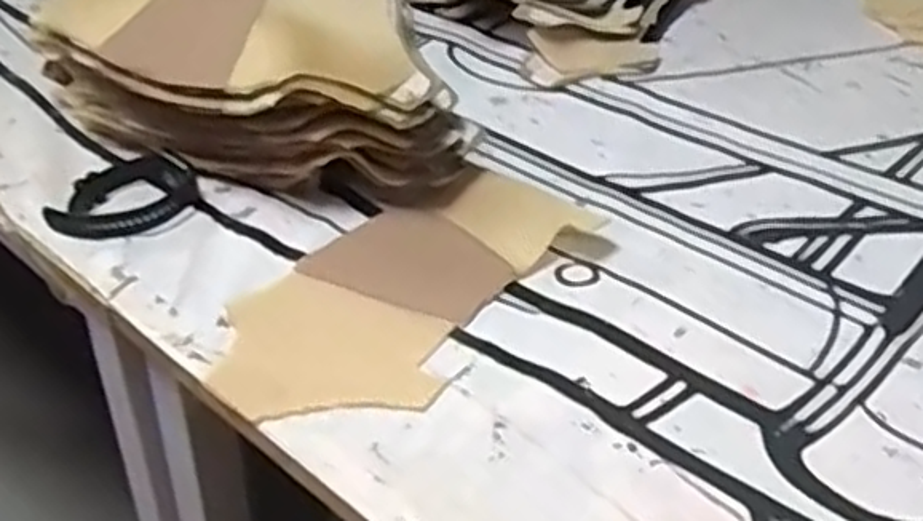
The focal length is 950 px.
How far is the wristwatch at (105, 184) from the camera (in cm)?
66.5
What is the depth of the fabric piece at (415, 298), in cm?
59.6
